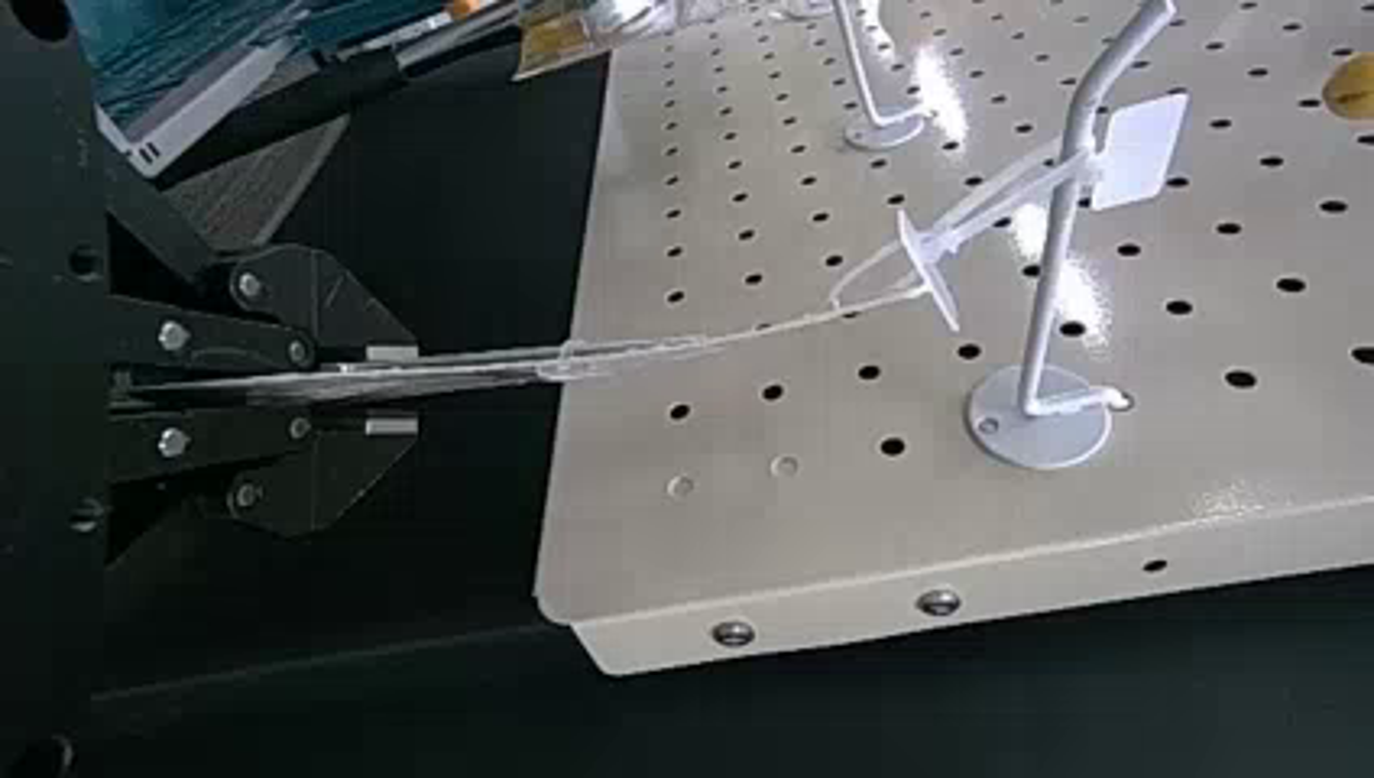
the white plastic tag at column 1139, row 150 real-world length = 2.1 cm
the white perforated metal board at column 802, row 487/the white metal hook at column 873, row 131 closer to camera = the white perforated metal board
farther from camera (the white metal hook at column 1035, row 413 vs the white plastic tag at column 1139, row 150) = the white metal hook
